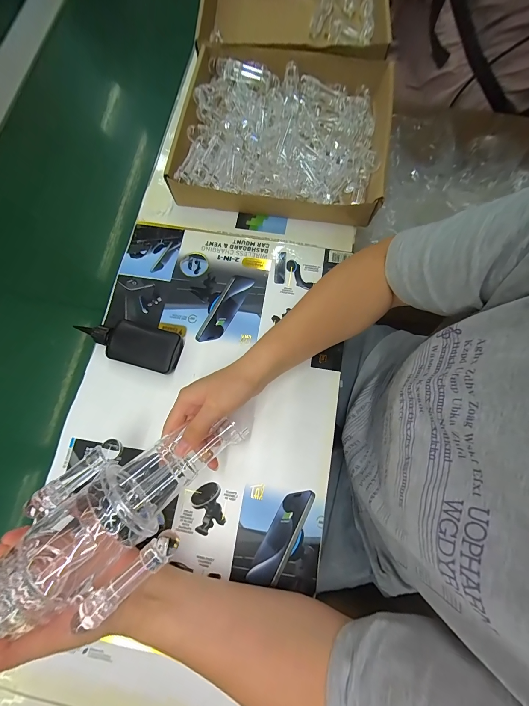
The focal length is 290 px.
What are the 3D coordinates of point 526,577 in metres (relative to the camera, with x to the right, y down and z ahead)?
(0.161, 0.138, 0.175)

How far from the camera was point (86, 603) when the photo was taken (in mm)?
232

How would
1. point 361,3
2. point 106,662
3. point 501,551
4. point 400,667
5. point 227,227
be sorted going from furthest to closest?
point 361,3 → point 227,227 → point 106,662 → point 400,667 → point 501,551

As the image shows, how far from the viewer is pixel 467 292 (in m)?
0.265

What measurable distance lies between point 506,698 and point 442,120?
0.871 metres

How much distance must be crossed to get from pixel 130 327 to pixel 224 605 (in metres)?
0.334

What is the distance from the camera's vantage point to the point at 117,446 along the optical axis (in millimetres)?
288

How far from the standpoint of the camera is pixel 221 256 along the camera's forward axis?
429mm

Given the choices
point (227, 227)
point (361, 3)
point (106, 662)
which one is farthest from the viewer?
point (361, 3)

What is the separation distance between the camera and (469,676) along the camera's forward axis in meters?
0.188

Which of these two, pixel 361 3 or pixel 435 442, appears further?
pixel 361 3

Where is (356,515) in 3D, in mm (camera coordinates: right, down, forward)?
(142, 249, 439)

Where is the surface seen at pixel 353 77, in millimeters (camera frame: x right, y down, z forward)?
(146, -453, 469)

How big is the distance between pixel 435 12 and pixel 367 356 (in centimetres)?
70.1

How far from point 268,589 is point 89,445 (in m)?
0.266

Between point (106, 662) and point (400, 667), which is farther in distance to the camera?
point (106, 662)

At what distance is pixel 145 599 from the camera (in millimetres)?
262

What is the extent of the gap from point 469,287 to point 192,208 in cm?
38.7

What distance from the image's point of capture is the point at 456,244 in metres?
0.269

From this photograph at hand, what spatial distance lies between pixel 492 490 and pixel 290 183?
0.404 meters

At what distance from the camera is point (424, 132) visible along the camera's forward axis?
0.634 metres

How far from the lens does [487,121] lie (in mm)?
598

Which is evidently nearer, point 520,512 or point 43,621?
point 520,512
